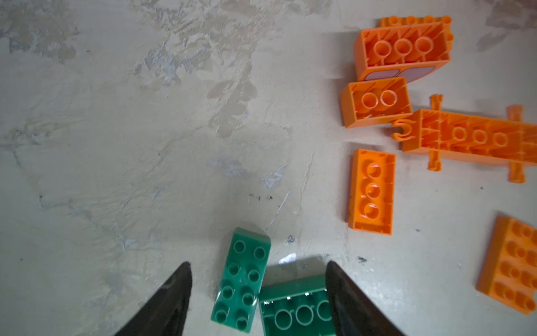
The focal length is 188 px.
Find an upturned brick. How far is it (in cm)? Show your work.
Position in the image: (372, 192)
Edge pixels: (349, 191), (393, 193)
Size in pixels = sqrt((393 - 349)^2 + (193 - 191)^2) = 44 px
Real size ≈ 3.5 cm
Depth = focal length * real size / size in pixels = 188 * 3.5 / 44 = 15.0 cm
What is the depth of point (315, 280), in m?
0.154
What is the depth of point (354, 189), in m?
0.159
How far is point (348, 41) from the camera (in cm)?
18.7
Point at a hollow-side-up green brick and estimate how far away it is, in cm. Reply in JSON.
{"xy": [293, 312], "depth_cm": 14.1}
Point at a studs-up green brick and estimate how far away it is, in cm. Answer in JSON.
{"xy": [241, 279], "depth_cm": 14.6}
